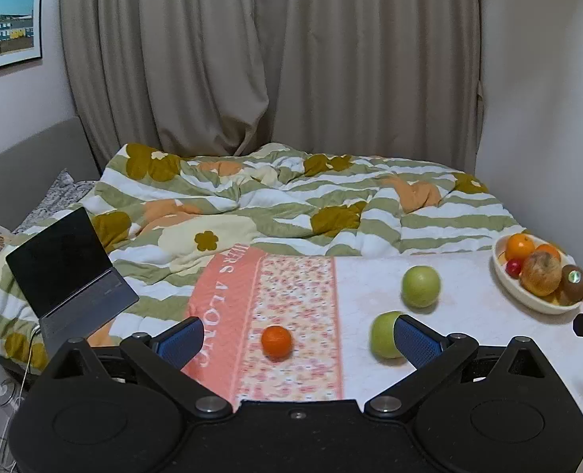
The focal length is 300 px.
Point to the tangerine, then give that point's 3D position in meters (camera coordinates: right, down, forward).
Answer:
[276, 342], at (-0.016, 0.112, 0.303)

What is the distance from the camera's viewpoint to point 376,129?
141.0 centimetres

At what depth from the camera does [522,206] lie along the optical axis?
0.979 metres

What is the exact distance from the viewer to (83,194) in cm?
104.7

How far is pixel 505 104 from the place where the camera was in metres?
0.990

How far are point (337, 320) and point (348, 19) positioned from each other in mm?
1378

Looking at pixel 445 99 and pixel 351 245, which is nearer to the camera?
pixel 351 245

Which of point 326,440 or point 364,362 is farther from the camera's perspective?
point 364,362

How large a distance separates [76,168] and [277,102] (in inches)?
42.61

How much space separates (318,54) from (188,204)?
94.1 cm

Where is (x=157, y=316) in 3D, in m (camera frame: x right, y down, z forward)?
(-0.301, 0.175, 0.604)

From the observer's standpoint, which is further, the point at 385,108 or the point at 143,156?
the point at 385,108

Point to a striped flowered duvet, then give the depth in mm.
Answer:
[282, 205], 949 mm

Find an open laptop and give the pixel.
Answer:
(66, 268)

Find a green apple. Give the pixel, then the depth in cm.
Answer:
(382,334), 28.8 cm

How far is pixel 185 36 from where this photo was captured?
3.495ft

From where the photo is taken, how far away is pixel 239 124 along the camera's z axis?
1.306m

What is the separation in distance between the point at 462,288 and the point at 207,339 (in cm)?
36.2

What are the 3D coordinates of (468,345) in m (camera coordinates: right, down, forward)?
(0.061, 0.037, 0.085)

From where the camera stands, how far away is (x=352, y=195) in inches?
39.64

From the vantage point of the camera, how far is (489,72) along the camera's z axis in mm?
1041
